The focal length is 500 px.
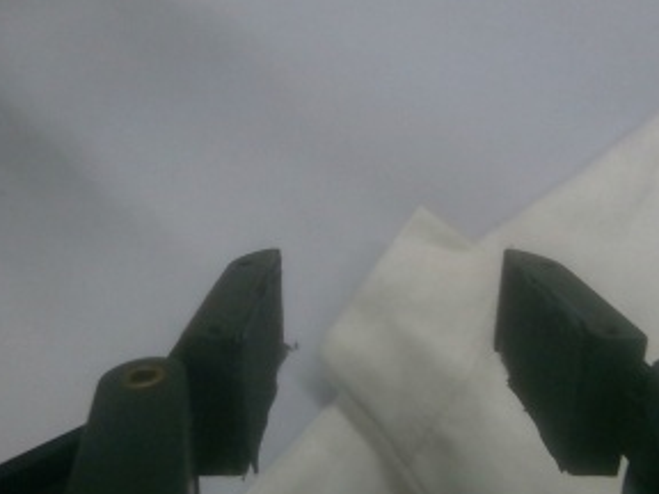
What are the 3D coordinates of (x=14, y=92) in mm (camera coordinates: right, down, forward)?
(-134, -66, 216)

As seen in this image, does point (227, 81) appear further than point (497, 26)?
No

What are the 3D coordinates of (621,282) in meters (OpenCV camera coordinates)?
(0.093, 0.011, 0.155)

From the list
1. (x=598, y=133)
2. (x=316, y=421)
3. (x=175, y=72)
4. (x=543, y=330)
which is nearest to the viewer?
(x=543, y=330)

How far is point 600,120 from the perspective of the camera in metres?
0.21

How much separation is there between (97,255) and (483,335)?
129 mm

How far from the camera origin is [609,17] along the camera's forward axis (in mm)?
248

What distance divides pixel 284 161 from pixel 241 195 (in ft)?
0.07

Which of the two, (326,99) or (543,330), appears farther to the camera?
(326,99)

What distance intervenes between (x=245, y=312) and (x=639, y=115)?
207 millimetres

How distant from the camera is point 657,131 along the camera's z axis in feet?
0.61

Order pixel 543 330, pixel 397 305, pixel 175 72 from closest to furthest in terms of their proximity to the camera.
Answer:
pixel 543 330 → pixel 397 305 → pixel 175 72

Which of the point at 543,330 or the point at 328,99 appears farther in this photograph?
the point at 328,99

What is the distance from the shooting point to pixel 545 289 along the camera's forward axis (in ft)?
0.27

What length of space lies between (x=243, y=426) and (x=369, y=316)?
89 millimetres

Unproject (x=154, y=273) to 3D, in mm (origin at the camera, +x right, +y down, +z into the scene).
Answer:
(-58, 9, 167)

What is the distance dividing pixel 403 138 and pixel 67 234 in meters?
0.13

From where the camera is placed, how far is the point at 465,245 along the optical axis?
0.556 ft

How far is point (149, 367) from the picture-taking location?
0.07m

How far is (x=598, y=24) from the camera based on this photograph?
0.803ft

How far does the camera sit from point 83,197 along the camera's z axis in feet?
0.60

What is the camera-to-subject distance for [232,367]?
7.0 centimetres
